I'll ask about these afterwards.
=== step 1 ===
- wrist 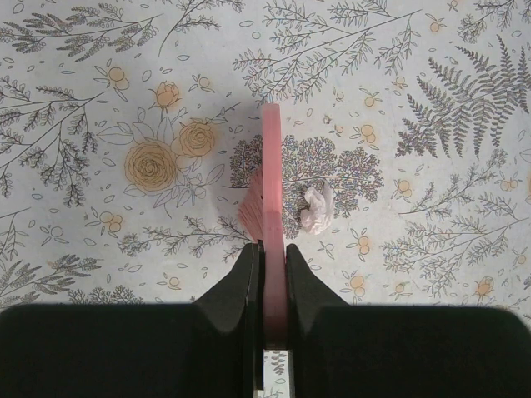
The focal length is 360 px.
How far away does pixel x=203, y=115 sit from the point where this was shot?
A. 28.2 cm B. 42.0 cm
A
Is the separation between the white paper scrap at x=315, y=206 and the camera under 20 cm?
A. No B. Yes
A
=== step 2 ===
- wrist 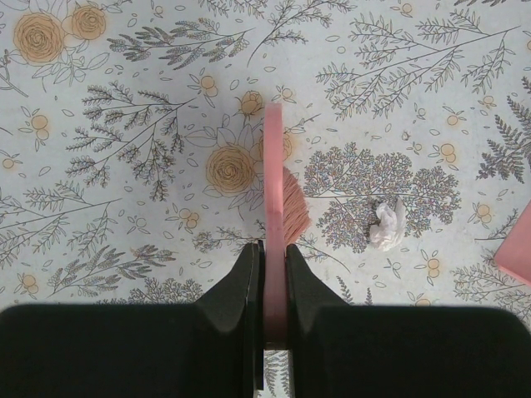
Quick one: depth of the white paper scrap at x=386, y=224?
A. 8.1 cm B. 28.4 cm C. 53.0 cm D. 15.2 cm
B
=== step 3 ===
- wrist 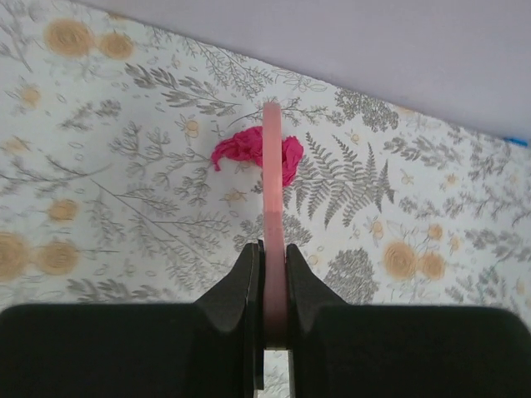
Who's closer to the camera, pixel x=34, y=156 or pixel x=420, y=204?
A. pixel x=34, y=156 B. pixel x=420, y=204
A
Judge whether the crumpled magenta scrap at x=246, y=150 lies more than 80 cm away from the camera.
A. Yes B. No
B
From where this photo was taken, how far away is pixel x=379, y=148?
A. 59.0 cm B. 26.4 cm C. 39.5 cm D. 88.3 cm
C
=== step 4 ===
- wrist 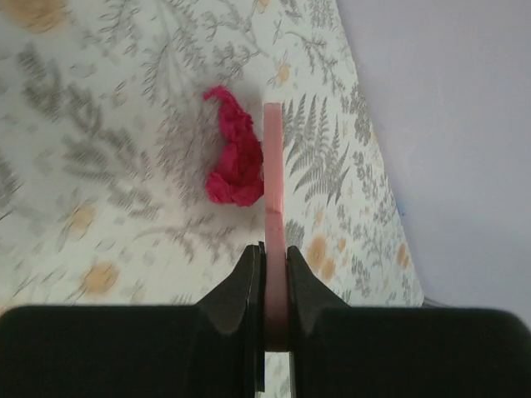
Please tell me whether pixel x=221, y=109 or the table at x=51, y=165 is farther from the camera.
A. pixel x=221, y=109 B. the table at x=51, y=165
A
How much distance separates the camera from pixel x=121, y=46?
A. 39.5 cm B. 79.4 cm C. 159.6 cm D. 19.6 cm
D
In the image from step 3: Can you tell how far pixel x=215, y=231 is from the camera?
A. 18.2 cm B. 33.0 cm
B
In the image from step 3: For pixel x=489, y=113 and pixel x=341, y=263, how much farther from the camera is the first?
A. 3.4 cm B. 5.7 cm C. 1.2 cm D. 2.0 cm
B
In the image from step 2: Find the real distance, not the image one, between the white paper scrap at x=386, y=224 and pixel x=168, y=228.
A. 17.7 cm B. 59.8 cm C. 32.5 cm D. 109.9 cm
A
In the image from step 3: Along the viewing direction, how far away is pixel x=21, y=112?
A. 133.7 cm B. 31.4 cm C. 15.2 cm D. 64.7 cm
B
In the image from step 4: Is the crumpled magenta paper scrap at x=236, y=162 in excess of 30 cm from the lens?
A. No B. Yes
A
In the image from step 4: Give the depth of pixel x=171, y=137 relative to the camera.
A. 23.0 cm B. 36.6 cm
A
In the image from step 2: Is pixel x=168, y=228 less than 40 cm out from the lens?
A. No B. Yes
B
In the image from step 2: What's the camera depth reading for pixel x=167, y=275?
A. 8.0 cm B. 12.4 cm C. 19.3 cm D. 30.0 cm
D
